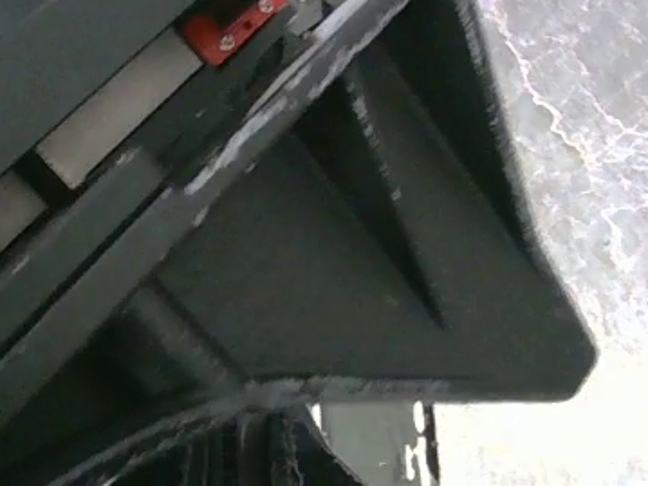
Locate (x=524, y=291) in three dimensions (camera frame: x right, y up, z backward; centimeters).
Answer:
(3.4, -0.9, -13.6)

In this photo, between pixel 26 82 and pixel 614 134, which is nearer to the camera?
pixel 26 82

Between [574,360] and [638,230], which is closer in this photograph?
[574,360]

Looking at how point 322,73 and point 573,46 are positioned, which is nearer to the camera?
point 322,73

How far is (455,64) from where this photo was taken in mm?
116

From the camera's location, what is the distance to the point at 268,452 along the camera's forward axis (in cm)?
10.5

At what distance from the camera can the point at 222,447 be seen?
106 millimetres

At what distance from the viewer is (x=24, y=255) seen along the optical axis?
77 millimetres

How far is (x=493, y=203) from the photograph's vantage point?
0.429 ft

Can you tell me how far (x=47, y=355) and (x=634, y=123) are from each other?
317mm

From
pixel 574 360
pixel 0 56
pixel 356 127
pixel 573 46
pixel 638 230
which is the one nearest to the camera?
pixel 0 56

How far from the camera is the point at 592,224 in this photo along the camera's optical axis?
0.342 meters

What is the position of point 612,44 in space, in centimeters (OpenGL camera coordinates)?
(12.5, 8.6, -36.3)

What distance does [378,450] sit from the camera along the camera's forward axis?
38.0 centimetres

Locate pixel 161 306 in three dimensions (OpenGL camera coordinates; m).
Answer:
(-0.019, -0.007, -0.088)

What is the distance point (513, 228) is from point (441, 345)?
25 mm

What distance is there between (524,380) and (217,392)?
0.209 feet

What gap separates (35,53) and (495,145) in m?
0.070

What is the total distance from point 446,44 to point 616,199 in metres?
0.247

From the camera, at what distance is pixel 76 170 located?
0.284 feet

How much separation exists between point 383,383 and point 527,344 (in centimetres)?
3.4

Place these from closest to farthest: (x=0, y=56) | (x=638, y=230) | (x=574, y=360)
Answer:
(x=0, y=56) < (x=574, y=360) < (x=638, y=230)

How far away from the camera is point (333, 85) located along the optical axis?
103mm
